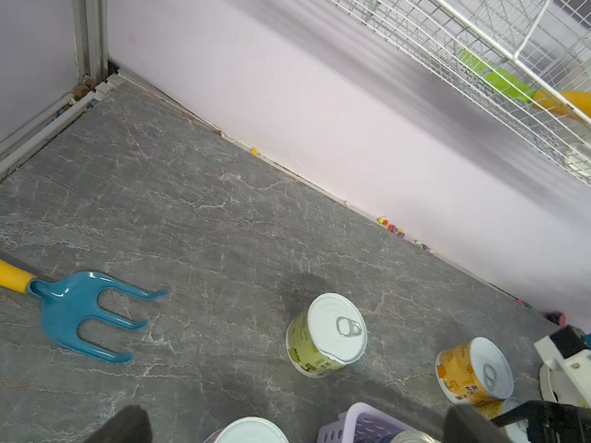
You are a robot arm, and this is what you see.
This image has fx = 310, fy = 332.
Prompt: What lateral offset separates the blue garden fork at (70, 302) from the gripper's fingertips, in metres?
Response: left: 0.212 m

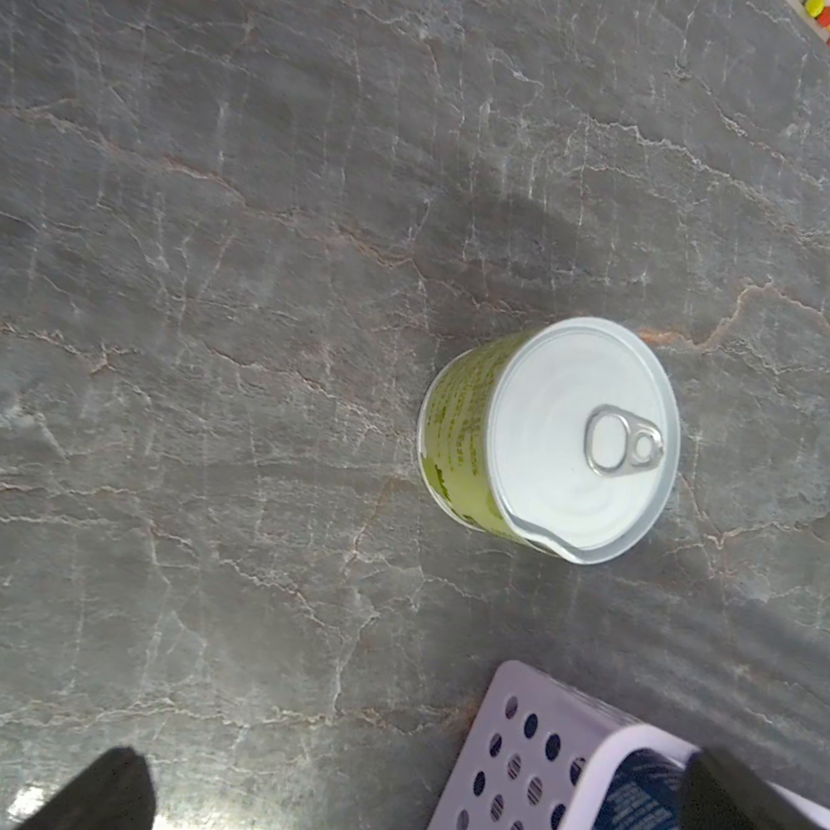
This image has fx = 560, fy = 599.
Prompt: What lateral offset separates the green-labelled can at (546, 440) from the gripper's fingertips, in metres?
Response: right: 0.045 m

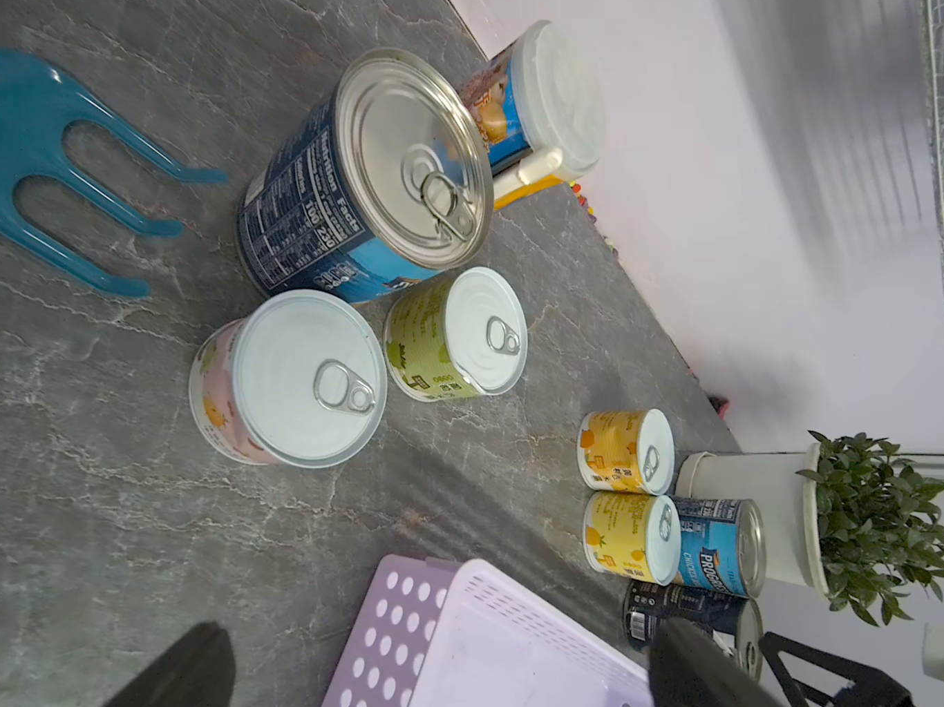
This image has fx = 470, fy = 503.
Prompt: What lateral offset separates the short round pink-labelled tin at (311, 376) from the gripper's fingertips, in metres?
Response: left: 0.055 m

